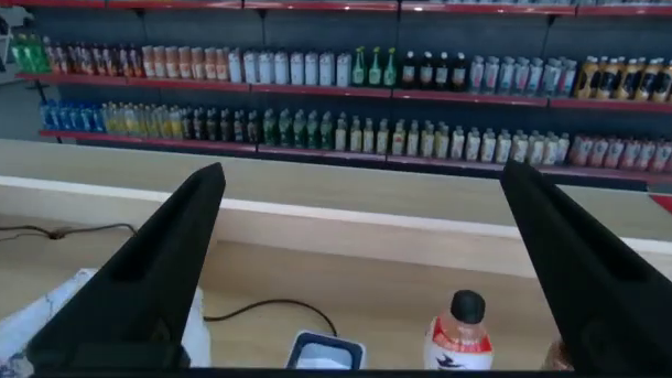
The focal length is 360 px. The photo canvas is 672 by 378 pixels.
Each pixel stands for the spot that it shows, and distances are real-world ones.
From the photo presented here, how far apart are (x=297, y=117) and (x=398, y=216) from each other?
175.0 centimetres

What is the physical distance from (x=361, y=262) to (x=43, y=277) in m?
0.538

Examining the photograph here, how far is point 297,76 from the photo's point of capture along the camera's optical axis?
78.95 inches

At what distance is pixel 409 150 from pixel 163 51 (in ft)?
4.983

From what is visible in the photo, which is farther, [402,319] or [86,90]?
[86,90]

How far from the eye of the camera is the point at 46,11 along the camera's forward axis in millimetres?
2228

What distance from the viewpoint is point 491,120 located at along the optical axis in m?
2.054

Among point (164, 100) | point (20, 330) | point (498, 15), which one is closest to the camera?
point (20, 330)

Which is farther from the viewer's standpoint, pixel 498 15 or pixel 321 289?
pixel 498 15

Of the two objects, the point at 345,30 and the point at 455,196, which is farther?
the point at 345,30

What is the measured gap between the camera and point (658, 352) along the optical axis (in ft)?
0.205

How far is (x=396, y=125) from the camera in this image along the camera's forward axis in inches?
82.94

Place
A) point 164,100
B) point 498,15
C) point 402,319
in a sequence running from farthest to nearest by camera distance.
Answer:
point 164,100 → point 498,15 → point 402,319

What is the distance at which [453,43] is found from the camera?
77.22 inches

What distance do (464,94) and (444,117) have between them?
280 millimetres

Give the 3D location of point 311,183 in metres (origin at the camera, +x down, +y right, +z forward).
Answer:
(-0.008, -0.037, 0.544)

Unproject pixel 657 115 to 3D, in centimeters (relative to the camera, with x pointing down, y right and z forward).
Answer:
(-39.6, 171.8, 188.7)

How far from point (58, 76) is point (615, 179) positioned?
10.285 feet

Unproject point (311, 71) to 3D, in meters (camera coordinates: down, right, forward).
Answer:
(-0.650, -0.135, 1.981)

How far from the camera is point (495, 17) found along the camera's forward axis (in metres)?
1.859

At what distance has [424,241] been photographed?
58.6 cm

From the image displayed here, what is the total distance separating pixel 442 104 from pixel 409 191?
5.527 feet

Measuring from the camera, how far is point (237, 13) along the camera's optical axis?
6.794 feet
